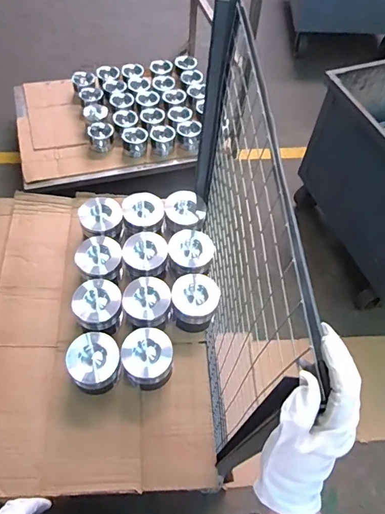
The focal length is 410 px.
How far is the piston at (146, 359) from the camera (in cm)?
91.8
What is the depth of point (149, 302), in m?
0.943
